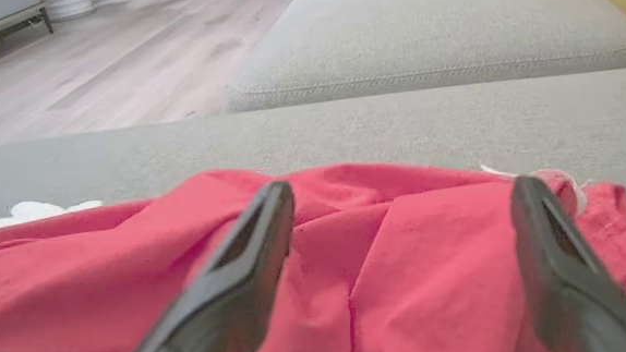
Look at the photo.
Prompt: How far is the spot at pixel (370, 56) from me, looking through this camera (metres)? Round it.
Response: Approximately 0.64 metres.

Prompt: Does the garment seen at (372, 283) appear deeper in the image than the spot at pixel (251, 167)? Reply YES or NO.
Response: NO

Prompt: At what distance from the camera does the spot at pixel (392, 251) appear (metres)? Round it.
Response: That's 0.21 metres.

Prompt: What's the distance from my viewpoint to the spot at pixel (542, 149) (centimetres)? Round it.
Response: Its depth is about 32 centimetres.

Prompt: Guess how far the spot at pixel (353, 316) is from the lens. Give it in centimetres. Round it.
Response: About 20 centimetres.

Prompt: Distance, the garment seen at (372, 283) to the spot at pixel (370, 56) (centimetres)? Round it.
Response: About 48 centimetres apart.

